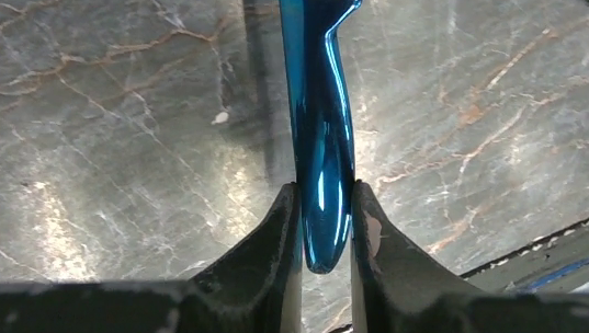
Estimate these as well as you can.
1. From this vantage point, how far off is the surface at <30, 137> (cm)? Just the number.
11.9
2. the depth at the surface at <181, 209> (cm)? Just the number.
15.6
3. Answer this for the image: the surface at <326, 318> closer to the camera than the surface at <223, 35>?
Nope
4. Which is more close to camera, the surface at <112, 257> or the surface at <44, 82>?
surface at <44, 82>
5. How far are the surface at <326, 318> and the surface at <44, 82> from each other (cm)? Just the number.
18.6
6. Give an estimate of the distance between the surface at <223, 35> and the surface at <269, 282>. Answer in cm. Just the number.
7.0
